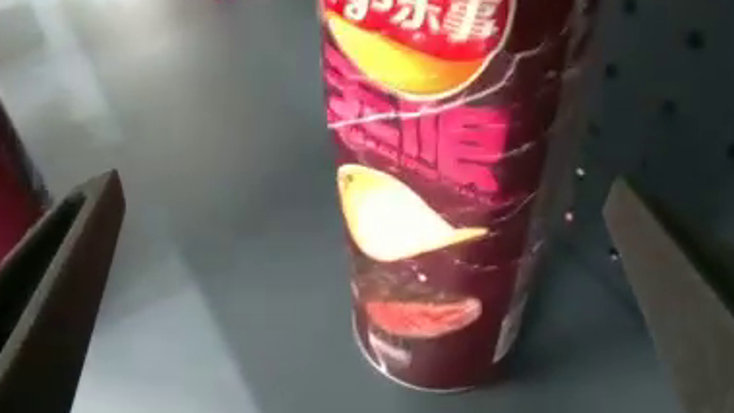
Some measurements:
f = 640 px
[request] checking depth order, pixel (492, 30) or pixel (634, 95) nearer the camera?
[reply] Pixel (492, 30) is closer.
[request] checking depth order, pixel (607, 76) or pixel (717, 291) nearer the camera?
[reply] Pixel (717, 291) is closer.
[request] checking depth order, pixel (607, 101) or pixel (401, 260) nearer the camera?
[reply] Pixel (401, 260) is closer.
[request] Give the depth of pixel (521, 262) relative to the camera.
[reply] The camera is 19.2 cm from pixel (521, 262).
